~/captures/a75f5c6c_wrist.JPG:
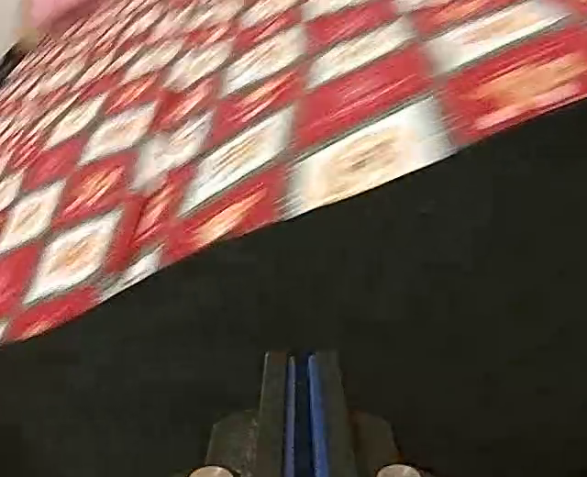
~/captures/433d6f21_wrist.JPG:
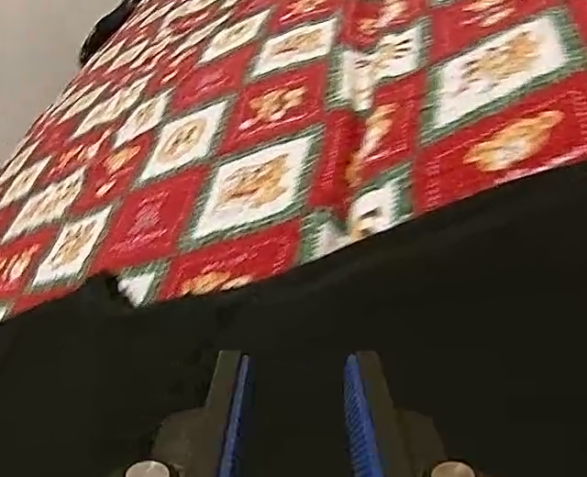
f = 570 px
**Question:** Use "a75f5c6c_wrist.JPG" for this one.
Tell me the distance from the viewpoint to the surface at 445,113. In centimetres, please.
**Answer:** 28.0

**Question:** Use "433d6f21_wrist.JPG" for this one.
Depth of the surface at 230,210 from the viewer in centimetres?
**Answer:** 35.1

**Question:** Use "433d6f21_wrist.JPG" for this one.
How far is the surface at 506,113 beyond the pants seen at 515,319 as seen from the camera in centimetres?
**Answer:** 9.4

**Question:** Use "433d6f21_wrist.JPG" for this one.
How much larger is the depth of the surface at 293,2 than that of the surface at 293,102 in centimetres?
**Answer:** 17.4

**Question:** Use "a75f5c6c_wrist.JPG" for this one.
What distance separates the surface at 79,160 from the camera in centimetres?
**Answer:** 59.2

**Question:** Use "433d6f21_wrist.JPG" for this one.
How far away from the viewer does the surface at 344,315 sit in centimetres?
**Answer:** 17.7

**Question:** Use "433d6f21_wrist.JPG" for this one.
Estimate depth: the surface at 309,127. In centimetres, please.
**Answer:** 37.6

